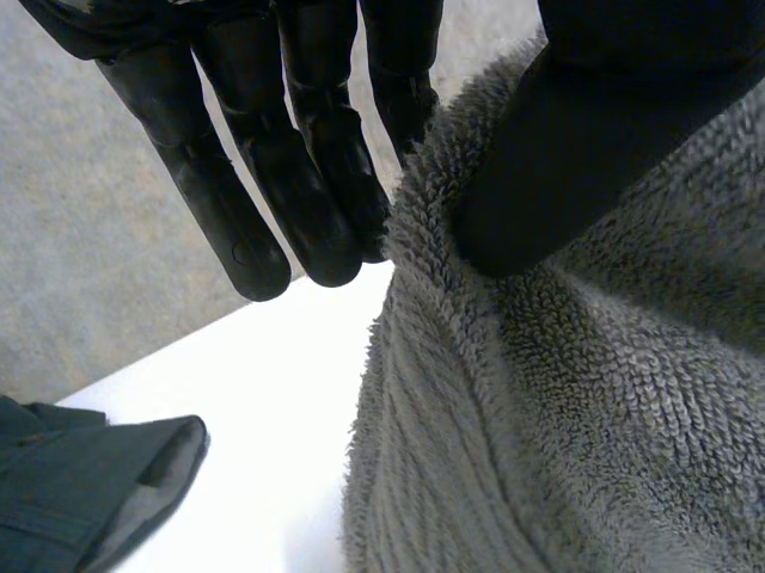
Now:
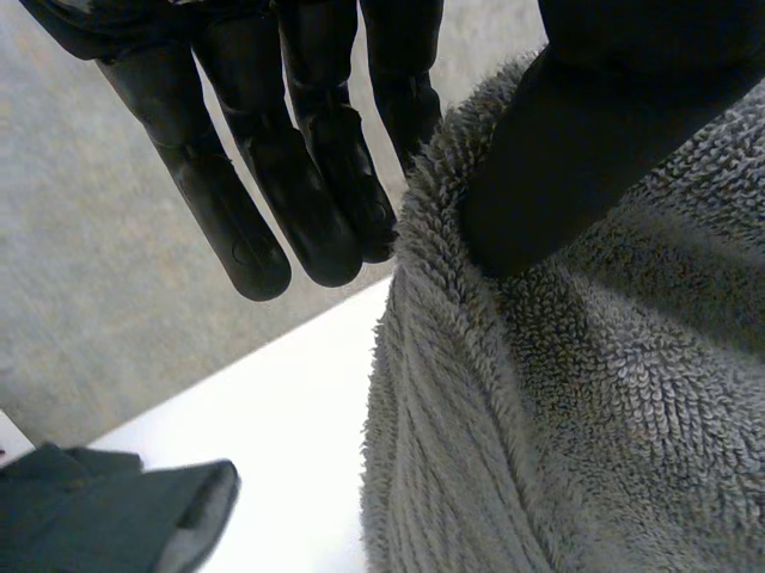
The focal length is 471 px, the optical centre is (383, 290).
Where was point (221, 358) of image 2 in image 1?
[196, 319]
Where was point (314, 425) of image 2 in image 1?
[290, 384]
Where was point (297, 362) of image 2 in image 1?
[275, 323]
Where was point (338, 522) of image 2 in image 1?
[311, 480]
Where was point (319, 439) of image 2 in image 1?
[295, 398]
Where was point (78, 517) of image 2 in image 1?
[30, 471]
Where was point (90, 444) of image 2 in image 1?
[54, 403]
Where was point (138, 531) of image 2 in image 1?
[95, 486]
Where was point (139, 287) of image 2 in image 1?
[109, 239]
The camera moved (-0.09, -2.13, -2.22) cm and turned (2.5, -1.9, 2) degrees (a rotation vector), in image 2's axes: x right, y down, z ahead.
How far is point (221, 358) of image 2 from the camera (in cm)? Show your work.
In image 1: (196, 319)
Lens distortion: small
Corrected for the turn = (196, 319) rotated by (-2.5, 1.9, -2) degrees = (215, 345)
Shift in y = 345 − 358 = -13 px
Pixels from centre = 345 − 290 = 55 px
Depth = (focal length × move down − pixels from centre × move ahead) ÷ shift = (471 × (-2.13) − 55 × (-2.22)) ÷ (-13) = (-1003.23 − (-122.1)) ÷ (-13) = -881.13 ÷ (-13) = 67.8 cm
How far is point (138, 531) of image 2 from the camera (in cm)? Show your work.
In image 1: (95, 486)
Lens distortion: small
Corrected for the turn = (95, 486) rotated by (-2.5, 1.9, -2) degrees = (118, 516)
Shift in x = 118 − 138 = -20 px
Pixels from centre = 118 − 383 = -265 px
Depth = (focal length × move right − pixels from centre × move ahead) ÷ shift = (471 × (-0.09) − (-265) × (-2.22)) ÷ (-20) = (-42.39 − 588.3) ÷ (-20) = -630.69 ÷ (-20) = 31.5 cm
